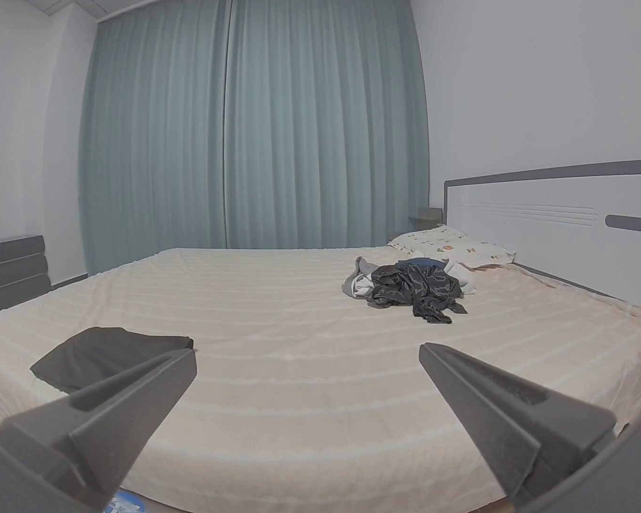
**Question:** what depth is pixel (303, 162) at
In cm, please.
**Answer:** 183.3 centimeters

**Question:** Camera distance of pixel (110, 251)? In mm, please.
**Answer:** 1889 millimeters

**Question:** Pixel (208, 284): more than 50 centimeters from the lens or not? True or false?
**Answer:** true

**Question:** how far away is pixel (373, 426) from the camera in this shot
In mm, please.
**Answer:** 321 millimeters

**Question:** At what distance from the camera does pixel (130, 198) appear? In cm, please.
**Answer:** 179.2 centimeters

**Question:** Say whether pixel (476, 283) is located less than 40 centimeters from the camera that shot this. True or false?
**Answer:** false

